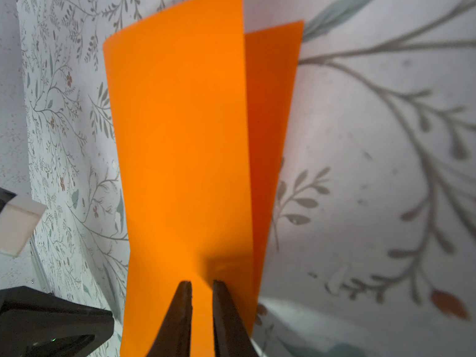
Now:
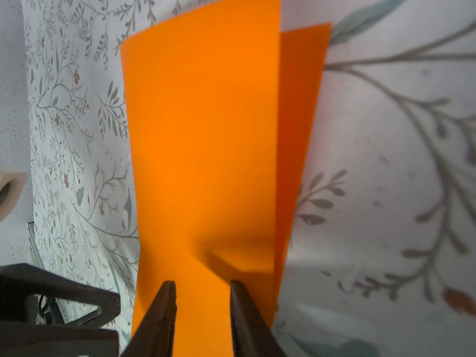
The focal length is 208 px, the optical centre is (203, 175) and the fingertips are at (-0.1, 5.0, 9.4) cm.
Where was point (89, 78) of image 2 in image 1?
[81, 80]
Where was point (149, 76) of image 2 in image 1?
[132, 73]
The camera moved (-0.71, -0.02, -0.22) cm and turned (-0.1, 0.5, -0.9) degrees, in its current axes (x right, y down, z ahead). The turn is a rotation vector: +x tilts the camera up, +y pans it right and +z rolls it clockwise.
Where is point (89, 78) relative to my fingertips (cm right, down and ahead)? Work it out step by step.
In image 1: (81, 80)
Lens distortion: small
With the camera's turn undone = (81, 80) rotated by (0.1, -0.5, 0.9) degrees = (80, 77)
Parallax in x = 80 − 89 = -9 px, too small to triangulate
Depth by eye ≈ 18.8 cm
Right of the camera ≈ -10.3 cm
Down from the camera ≈ -8.2 cm
Offset = (right, down, depth) − fingertips = (-10.3, -8.2, 18.8) − (-0.1, 5.0, 9.4) = (-10.2, -13.2, 9.4) cm
Would closing now pinch that exact spot? no
